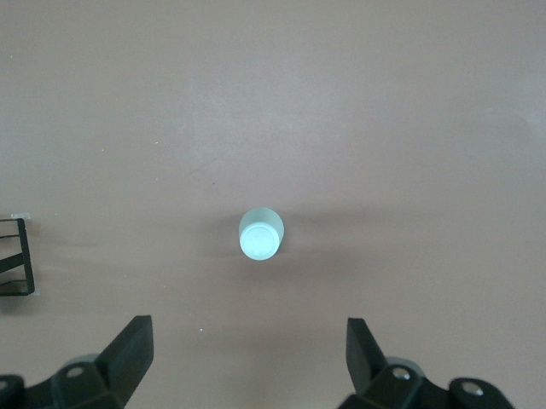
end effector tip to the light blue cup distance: 303 mm
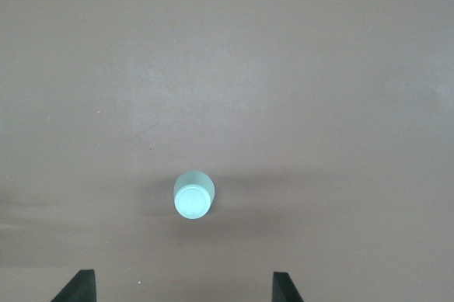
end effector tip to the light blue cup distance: 303 mm
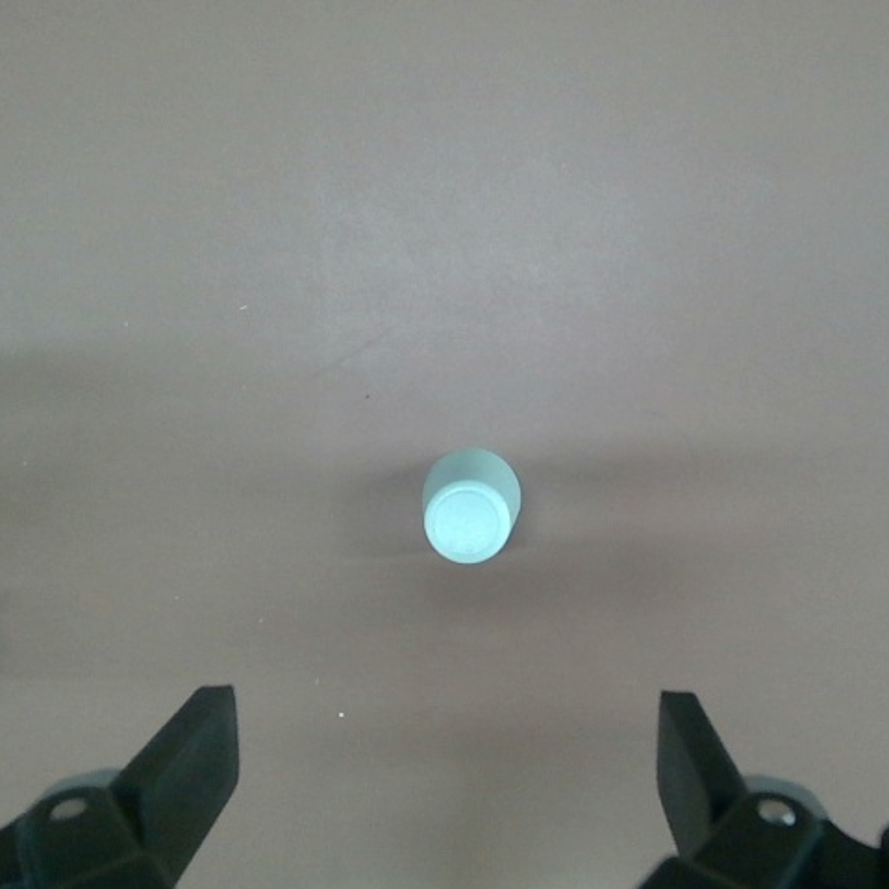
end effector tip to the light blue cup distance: 304 mm
